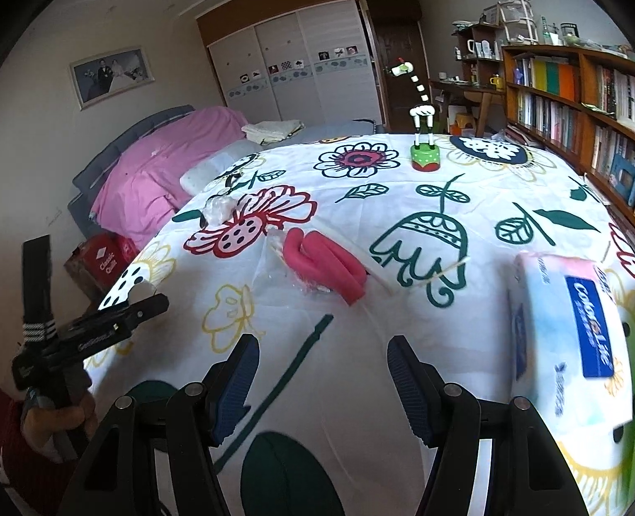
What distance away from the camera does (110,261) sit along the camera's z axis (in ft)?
4.49

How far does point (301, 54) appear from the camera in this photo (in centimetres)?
269.4

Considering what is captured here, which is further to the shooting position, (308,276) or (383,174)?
(383,174)

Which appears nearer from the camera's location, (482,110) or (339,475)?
(339,475)

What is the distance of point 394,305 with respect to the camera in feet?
0.63

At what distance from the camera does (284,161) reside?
0.49 meters

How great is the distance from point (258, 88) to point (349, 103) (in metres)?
1.37

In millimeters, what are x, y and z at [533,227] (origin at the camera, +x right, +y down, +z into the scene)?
(238, -37, 206)

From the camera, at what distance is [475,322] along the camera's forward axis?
0.16 meters

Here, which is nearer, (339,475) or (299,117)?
(339,475)

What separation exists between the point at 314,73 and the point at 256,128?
1.59 m

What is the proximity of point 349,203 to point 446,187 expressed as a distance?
0.13m

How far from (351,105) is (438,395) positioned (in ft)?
12.19

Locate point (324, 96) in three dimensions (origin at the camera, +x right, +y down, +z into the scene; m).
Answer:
(0.088, -2.268, 3.053)

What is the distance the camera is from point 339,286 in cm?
18.4

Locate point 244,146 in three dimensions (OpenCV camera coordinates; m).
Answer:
(-0.529, -0.817, 1.689)

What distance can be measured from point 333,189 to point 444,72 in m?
3.94

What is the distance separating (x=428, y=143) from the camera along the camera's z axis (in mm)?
318

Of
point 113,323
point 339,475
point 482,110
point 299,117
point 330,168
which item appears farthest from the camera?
point 299,117

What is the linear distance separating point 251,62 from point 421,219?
400.0cm

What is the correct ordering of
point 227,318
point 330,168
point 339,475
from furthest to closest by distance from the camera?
point 330,168 > point 227,318 > point 339,475

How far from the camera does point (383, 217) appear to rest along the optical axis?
0.27m

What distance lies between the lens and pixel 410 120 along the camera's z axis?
3150mm
